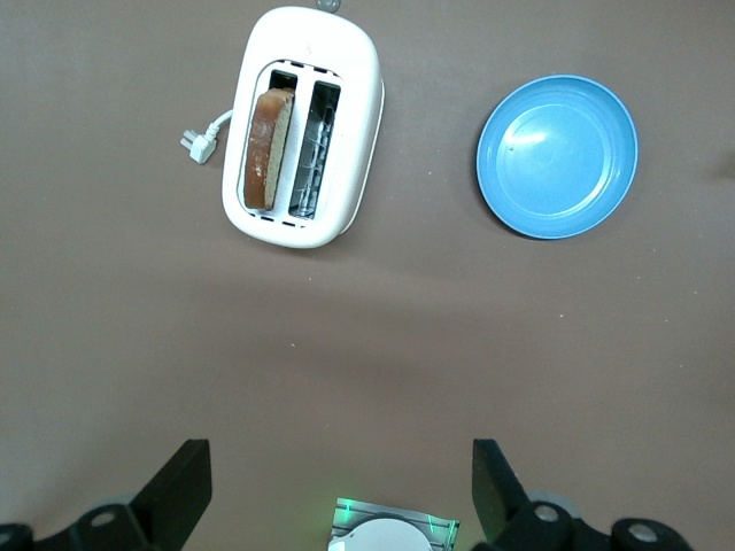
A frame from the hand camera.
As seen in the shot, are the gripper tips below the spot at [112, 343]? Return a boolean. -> true
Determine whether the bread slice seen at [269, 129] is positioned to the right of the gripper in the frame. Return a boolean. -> false
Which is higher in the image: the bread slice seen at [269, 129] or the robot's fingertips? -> the bread slice seen at [269, 129]
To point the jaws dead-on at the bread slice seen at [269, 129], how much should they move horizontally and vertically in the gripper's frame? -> left by 2.9 in and up by 6.6 in
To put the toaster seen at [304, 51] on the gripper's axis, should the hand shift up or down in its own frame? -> up
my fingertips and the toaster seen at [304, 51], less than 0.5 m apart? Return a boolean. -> true
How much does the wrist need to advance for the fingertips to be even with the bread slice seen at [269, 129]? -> 8.3 in
